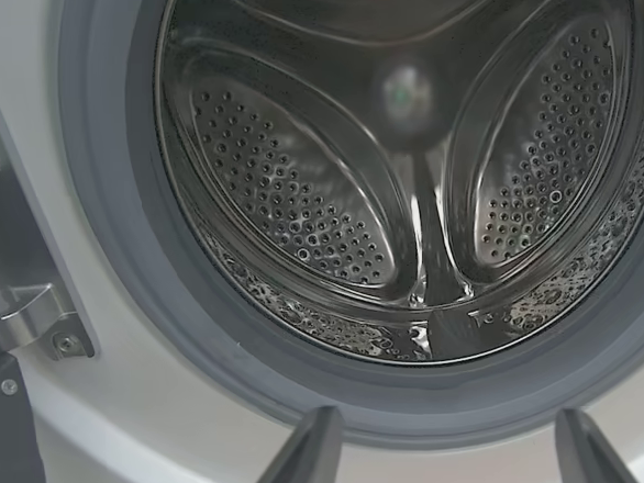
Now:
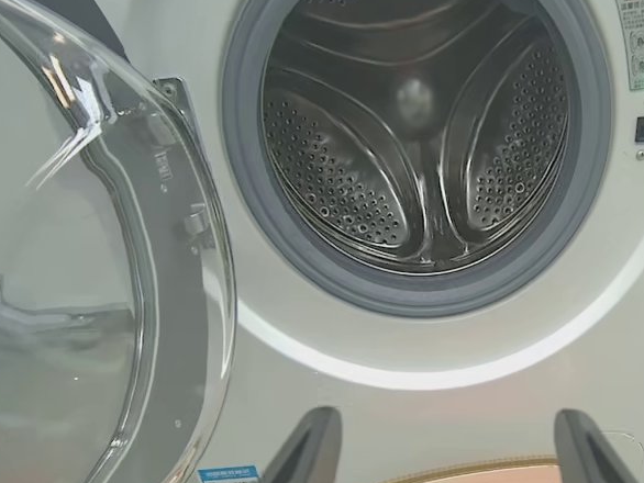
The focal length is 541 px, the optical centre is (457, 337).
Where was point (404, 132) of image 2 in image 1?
[393, 139]
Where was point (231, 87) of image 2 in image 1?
[74, 77]
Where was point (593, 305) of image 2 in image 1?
out of view
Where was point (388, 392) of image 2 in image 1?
out of view
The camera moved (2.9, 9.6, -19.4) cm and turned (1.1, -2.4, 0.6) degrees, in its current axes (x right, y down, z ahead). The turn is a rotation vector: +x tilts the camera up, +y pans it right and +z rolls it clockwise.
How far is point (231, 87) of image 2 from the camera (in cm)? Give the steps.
Same point in image 1: (74, 77)
Lens distortion: too large to triangulate
Depth ≈ 41.3 cm
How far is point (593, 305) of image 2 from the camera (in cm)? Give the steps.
Same point in image 1: out of view, so can't triangulate
Depth ≈ 52.8 cm
